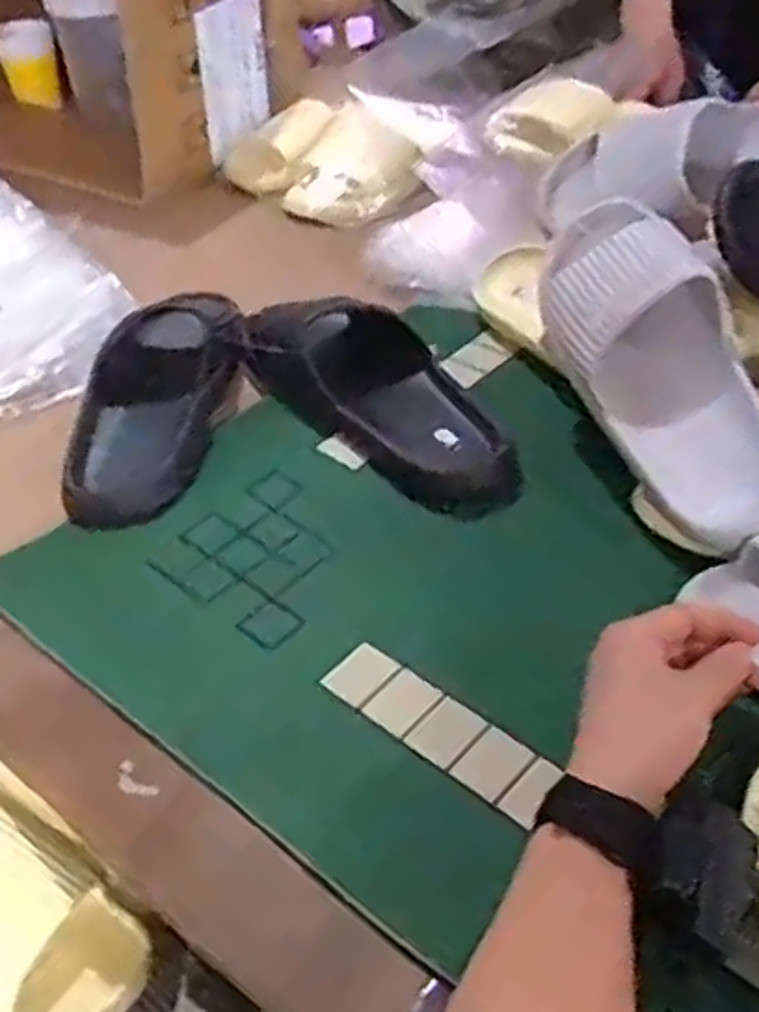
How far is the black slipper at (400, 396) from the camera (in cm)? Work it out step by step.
Opposite edges: (266, 308), (519, 495)
Physical size across the view ≈ 23.2 cm
Size in the image = √((519 − 266)² + (495 − 308)²) = 315 px
Focal length ≈ 1040 px
Depth = focal length × physical size ÷ size in the image = 1040 × 23.2 ÷ 315 = 76.6 cm
